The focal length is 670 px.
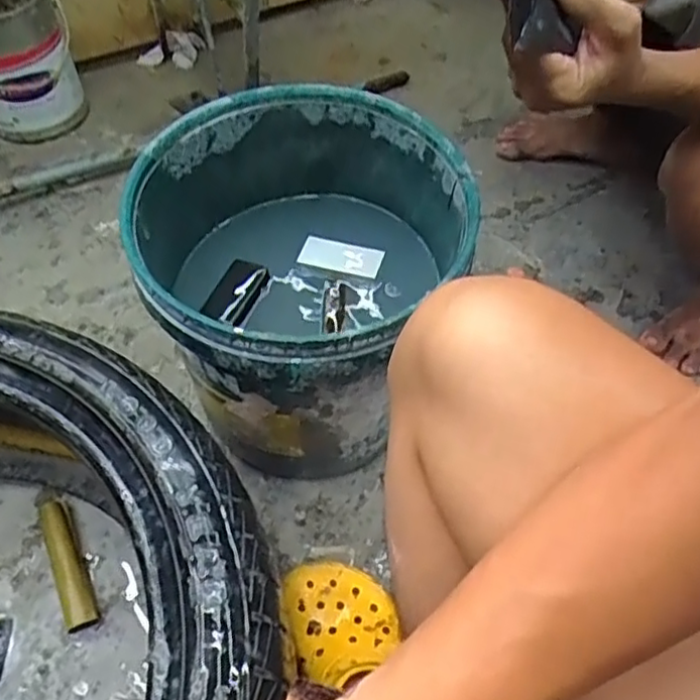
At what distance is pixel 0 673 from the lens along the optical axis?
654 millimetres

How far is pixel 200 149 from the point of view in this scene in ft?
2.163

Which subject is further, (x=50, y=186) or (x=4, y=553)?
(x=50, y=186)

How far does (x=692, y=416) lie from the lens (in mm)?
283

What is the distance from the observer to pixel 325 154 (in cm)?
72.6

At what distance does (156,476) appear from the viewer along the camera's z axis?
1.660ft

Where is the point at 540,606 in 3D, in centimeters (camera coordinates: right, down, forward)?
(7.6, 10.3, 26.9)

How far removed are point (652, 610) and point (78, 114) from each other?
3.794ft

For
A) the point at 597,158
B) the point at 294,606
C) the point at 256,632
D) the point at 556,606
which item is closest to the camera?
the point at 556,606

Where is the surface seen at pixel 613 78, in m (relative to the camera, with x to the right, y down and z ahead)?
(0.188, -0.194, 0.478)

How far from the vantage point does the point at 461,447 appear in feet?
1.128

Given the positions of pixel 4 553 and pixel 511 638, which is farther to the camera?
pixel 4 553

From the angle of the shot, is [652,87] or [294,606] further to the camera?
[294,606]

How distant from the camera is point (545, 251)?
39.38 inches

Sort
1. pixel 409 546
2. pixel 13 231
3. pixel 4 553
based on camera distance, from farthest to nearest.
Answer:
pixel 13 231 > pixel 4 553 > pixel 409 546

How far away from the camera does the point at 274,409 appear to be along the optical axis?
2.008 feet

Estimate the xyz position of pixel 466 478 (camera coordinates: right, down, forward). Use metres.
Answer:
(0.060, 0.066, 0.345)

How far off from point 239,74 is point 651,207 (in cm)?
74.9

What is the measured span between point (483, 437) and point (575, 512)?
0.068 metres

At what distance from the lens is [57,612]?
689mm

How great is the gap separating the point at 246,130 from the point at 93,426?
330 millimetres

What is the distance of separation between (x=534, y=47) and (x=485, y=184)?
698mm

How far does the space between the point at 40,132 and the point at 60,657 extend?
32.57 inches
